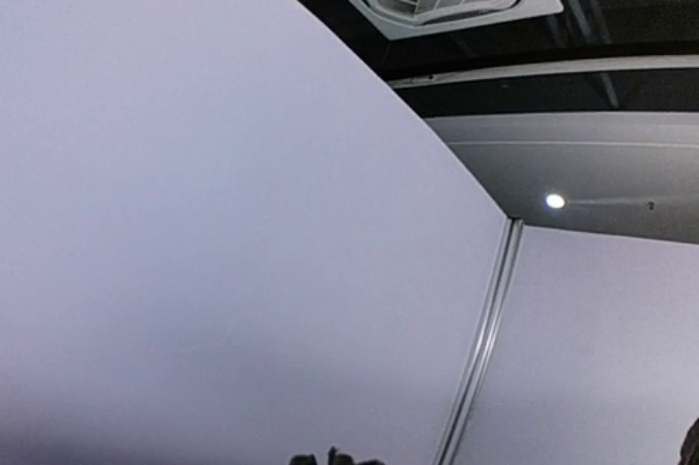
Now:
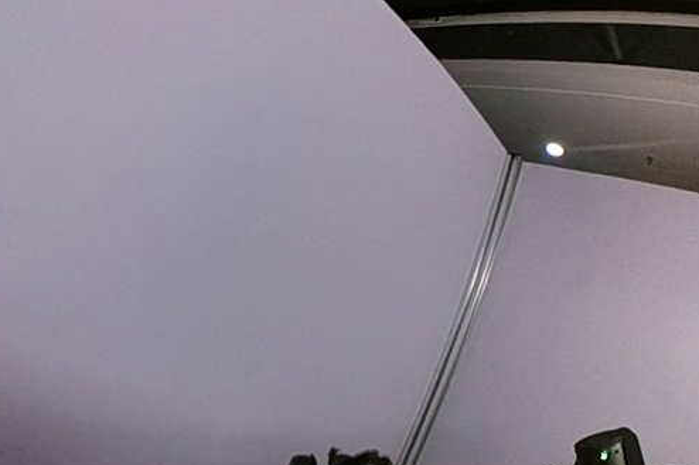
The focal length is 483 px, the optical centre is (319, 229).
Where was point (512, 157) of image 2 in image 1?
[513, 222]
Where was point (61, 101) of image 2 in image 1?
[18, 187]
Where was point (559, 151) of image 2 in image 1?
[560, 203]
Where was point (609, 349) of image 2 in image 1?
[621, 417]
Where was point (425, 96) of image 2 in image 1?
[417, 165]
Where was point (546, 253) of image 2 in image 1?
[552, 320]
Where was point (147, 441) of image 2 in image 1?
out of view
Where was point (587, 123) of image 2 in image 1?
[587, 173]
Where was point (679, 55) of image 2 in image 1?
[676, 97]
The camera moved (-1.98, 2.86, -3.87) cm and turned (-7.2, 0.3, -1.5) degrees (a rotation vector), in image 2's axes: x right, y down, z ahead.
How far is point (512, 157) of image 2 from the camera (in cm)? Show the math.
Match in image 1: (513, 222)
Lens distortion: too large to triangulate
Estimated depth ≈ 95.2 cm
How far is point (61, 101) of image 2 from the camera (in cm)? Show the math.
Match in image 1: (18, 187)
Lens distortion: too large to triangulate
Estimated depth ≈ 36.5 cm
